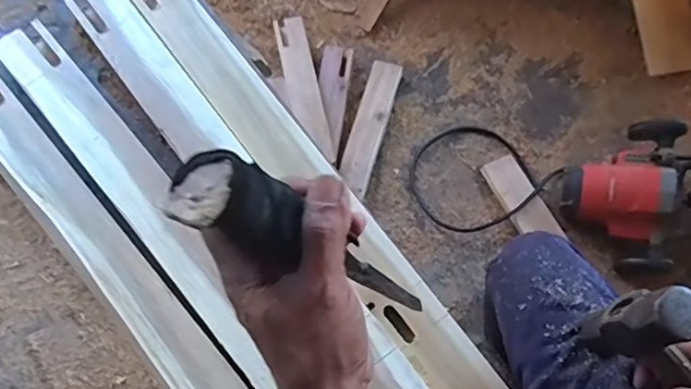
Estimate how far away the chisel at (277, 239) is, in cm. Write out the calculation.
Endpoints: (173, 175), (421, 304)
Real size ≈ 17.9 cm
Size in the image = √((421 - 173)² + (304 - 175)²) = 280 px
Focal length ≈ 570 px
Distance = focal length × real size / size in the image = 570 × 17.9 / 280 = 36.4 cm
